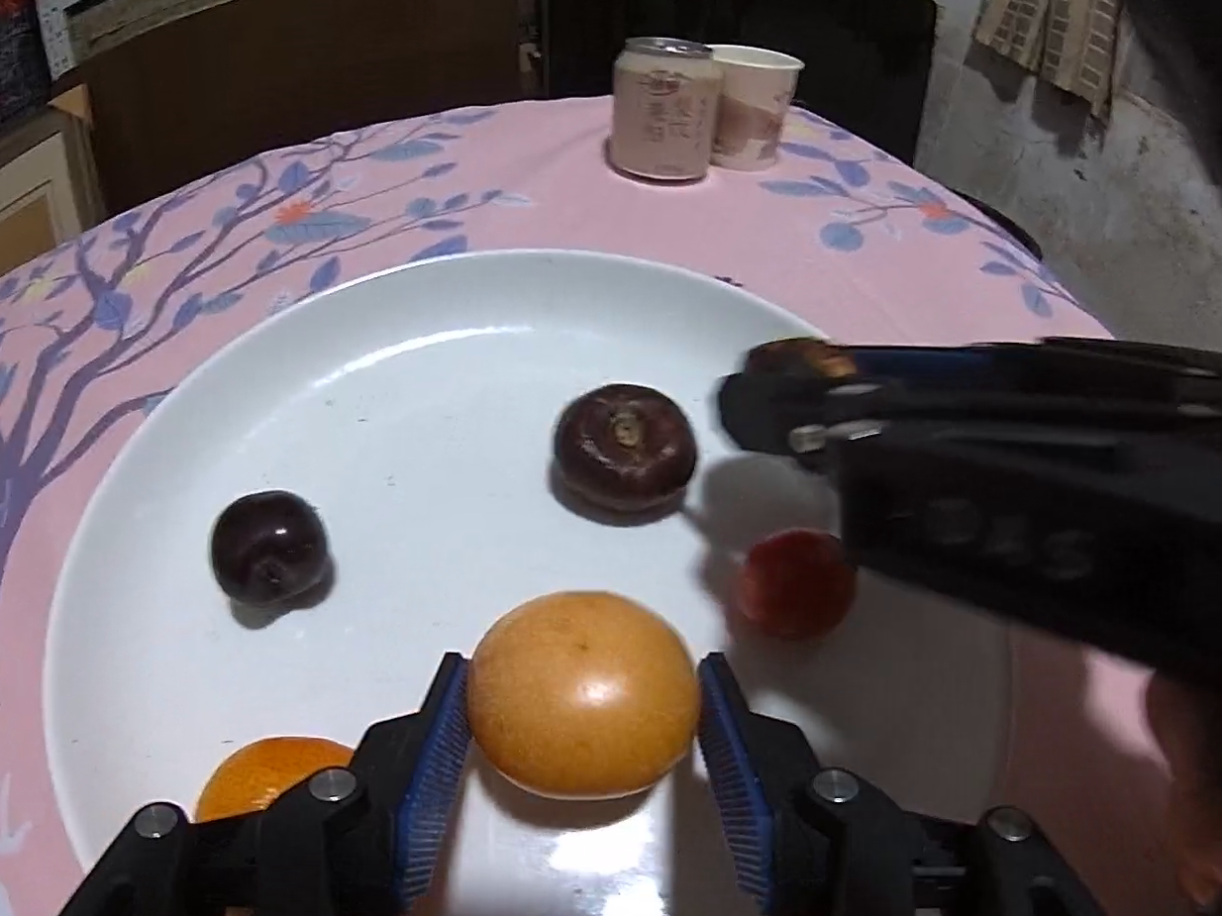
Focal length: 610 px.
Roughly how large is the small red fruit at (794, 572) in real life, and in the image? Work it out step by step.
Actual size ~ 2.8 cm
Opposite edges: (794, 529), (794, 641)
Apparent size = 641 - 529 = 112 px
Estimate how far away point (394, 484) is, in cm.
18.2
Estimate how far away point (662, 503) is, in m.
0.181
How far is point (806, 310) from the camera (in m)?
0.260
